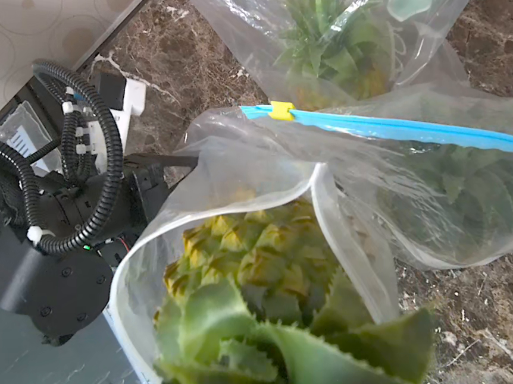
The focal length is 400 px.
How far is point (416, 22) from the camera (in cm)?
33.1
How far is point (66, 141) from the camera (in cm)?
30.1
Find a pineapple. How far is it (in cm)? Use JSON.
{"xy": [339, 45], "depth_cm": 35.3}
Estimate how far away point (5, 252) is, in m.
0.269
